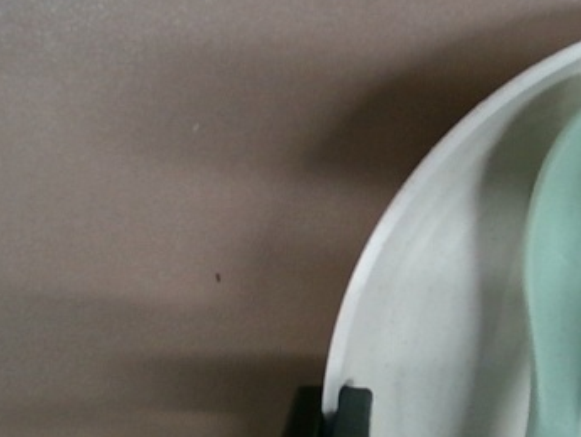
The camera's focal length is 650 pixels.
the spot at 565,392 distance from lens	16.5 cm
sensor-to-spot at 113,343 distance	17.4 cm
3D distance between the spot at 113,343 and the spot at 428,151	9.4 cm
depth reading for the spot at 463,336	17.2 cm
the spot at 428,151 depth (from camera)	16.2 cm
